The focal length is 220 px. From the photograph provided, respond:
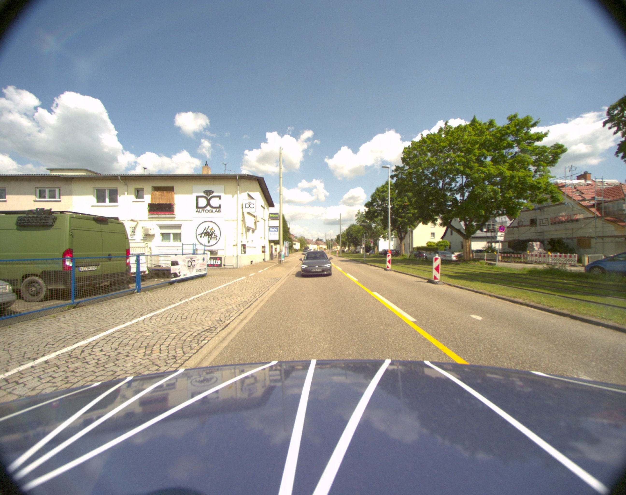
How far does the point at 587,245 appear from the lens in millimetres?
23690

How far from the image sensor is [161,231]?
689 inches

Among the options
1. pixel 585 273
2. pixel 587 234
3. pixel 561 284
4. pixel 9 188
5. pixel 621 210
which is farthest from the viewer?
pixel 587 234

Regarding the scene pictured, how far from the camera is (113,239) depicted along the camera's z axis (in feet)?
24.5

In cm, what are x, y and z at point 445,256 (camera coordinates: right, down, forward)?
(1578, 74, 2640)

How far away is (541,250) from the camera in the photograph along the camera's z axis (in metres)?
25.1

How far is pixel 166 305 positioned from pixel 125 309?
35.7 inches

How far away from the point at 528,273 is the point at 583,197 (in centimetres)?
2170

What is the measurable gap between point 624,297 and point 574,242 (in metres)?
25.4

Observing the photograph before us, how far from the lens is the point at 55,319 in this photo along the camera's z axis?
16.8ft

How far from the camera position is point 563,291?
343 inches

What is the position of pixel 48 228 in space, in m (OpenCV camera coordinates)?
(-7.27, -0.59, 6.01)

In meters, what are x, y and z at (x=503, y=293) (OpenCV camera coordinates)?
(6.99, 1.61, 8.12)

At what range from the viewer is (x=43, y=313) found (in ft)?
18.0

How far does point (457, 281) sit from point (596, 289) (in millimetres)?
4922

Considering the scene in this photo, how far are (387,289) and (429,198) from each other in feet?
64.0

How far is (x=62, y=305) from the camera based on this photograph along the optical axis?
250 inches

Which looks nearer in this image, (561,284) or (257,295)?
(257,295)

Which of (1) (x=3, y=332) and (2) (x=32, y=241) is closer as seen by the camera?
(1) (x=3, y=332)

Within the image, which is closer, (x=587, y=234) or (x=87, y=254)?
(x=87, y=254)

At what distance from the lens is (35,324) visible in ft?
15.7

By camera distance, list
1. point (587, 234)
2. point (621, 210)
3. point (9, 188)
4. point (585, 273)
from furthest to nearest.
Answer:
point (587, 234) → point (621, 210) → point (9, 188) → point (585, 273)

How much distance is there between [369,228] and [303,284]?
49892 mm
